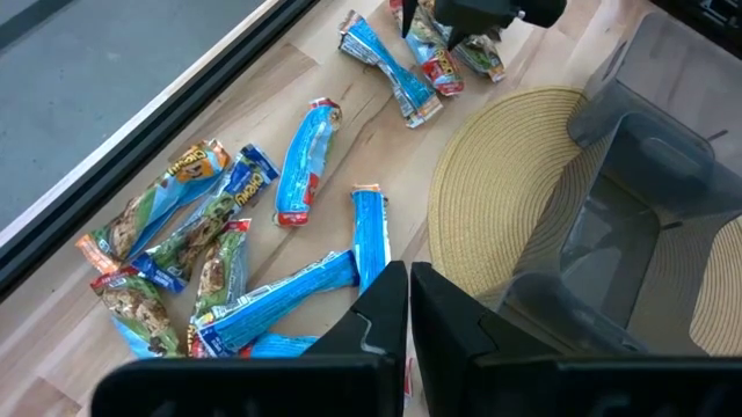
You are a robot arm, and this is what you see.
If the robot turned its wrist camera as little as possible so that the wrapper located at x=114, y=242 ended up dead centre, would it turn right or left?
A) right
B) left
B
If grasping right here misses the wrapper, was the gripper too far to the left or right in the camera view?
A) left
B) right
B
